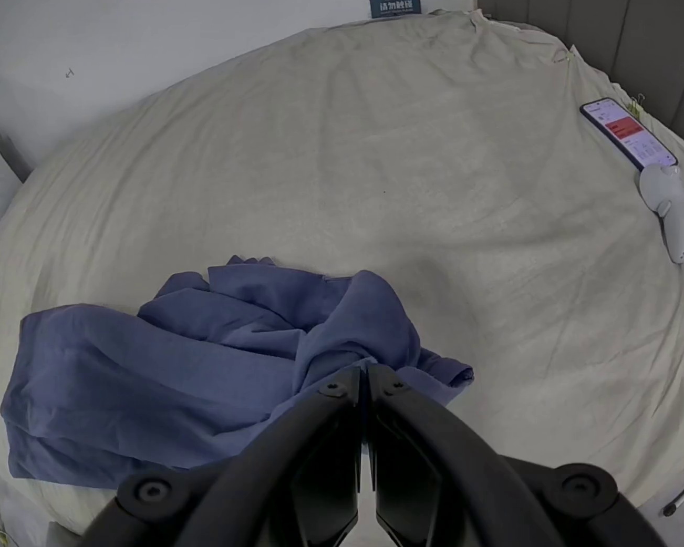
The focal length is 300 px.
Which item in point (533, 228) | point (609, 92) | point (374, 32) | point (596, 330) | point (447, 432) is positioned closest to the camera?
point (447, 432)

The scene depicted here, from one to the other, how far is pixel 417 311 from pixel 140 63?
124.6cm

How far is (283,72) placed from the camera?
21.63 inches

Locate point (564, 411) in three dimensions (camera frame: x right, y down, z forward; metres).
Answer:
(0.160, 0.109, 0.166)

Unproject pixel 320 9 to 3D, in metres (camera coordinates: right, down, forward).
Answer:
(-0.094, -0.855, 0.720)

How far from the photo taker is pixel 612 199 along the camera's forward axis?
0.23 m

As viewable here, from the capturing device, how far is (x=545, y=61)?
376mm

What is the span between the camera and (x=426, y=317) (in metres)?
0.23

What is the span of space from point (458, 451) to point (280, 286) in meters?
0.19

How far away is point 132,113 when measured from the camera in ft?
2.38

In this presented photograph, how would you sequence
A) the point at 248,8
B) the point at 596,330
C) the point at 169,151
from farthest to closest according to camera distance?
the point at 248,8, the point at 169,151, the point at 596,330

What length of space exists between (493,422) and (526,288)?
11.3cm

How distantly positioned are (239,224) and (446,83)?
37.9 cm

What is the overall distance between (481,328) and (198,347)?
0.22 meters

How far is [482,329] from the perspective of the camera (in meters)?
0.21

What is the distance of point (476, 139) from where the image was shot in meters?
0.31

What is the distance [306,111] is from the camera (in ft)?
1.38

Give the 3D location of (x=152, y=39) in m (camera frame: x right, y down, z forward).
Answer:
(-0.701, -0.786, 0.692)

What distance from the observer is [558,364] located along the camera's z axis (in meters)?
0.18

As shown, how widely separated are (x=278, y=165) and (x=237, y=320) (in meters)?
0.22

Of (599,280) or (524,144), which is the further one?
(524,144)

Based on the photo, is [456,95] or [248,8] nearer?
[456,95]
